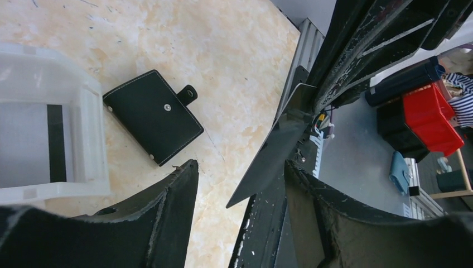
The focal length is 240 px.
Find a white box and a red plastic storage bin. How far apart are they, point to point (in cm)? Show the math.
White box: pixel (42, 78), depth: about 21.3 cm
Red plastic storage bin: pixel (429, 113), depth: about 61.4 cm
Gap in the image plane: about 66.5 cm
Depth gap = 61.4 - 21.3 = 40.1 cm
Distance = sqrt(gap in the image plane^2 + depth gap^2) = sqrt(66.5^2 + 40.1^2) = 77.7 cm
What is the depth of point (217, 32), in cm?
44.5
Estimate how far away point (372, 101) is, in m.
0.738
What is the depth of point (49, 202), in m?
0.225
